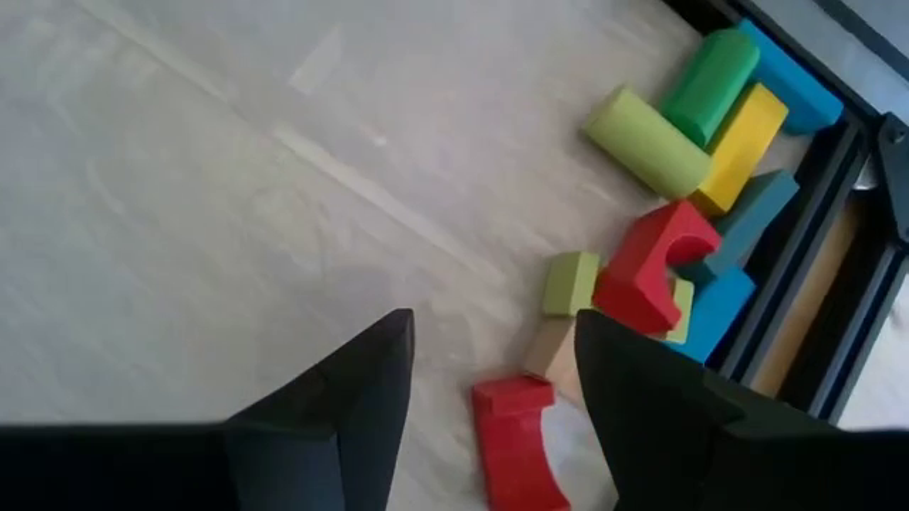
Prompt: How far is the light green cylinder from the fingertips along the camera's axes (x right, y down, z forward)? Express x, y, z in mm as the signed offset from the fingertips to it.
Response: (83, -75, 114)

